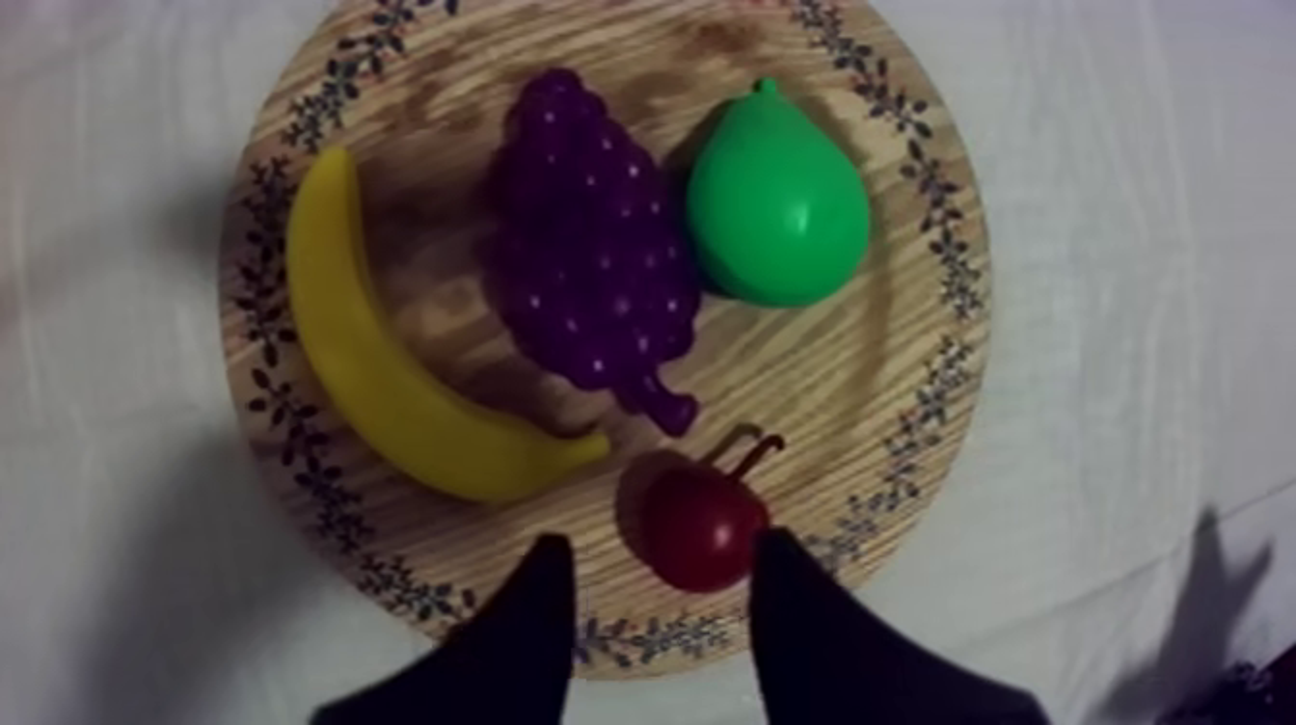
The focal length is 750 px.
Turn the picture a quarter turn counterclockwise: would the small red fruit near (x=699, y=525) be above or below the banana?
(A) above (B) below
A
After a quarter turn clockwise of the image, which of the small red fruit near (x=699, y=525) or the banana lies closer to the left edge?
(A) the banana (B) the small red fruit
B
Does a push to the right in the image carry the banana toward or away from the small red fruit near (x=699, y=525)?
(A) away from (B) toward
B
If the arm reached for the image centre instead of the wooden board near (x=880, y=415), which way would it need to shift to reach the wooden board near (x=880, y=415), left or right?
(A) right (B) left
A
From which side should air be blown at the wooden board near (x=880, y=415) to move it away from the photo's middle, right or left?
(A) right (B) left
B
